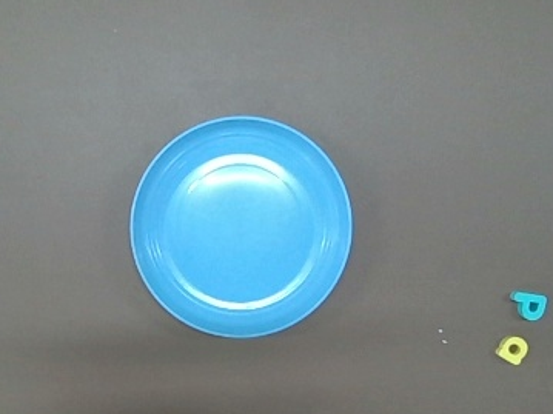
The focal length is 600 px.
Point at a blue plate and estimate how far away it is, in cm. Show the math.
Pixel: (239, 225)
Opposite edges: (131, 227), (351, 227)
Span in the image = 351 - 131 = 220 px
Actual span: about 19.6 cm
Depth = focal length * actual span / span in the image = 600 * 19.6 / 220 = 53.5 cm
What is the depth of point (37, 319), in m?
0.571
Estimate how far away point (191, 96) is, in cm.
54.1
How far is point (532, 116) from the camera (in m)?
0.543
